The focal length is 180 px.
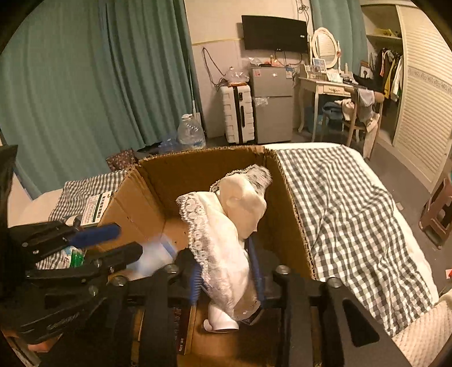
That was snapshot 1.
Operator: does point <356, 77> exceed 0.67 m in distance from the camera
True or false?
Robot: True.
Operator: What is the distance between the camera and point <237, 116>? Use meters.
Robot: 1.58 m.
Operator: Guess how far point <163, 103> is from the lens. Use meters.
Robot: 1.86 m.
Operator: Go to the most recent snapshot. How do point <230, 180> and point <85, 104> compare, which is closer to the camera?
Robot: Point <230, 180>.
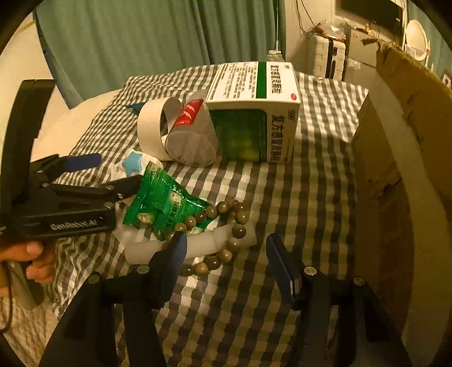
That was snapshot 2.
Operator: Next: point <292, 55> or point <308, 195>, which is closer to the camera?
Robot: Point <308, 195>.
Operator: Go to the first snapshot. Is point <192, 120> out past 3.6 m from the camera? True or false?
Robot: False.
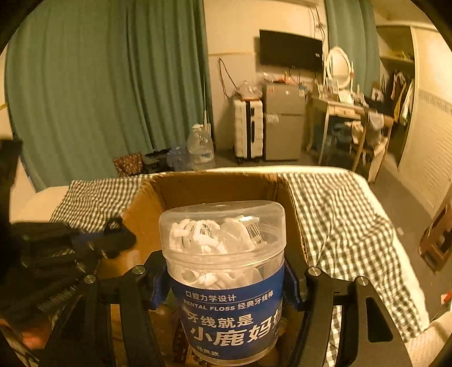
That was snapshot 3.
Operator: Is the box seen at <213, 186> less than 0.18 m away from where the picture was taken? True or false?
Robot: False.
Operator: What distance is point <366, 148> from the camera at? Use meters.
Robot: 1.14 m.
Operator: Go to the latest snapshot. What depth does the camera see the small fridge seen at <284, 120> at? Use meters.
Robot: 1.55 m.
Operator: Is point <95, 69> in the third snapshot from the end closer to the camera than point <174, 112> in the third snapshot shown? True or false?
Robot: True.
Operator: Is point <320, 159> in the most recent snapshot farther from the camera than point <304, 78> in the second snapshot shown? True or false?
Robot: True.
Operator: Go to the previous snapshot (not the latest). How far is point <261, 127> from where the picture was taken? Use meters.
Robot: 0.15 m.
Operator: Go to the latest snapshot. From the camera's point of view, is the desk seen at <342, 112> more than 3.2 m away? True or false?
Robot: False.
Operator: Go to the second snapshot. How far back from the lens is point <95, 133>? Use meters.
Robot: 0.31 m.
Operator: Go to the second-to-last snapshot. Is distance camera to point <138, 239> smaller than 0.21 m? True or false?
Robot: True.
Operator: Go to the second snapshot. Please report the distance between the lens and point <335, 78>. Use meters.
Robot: 1.10 m.
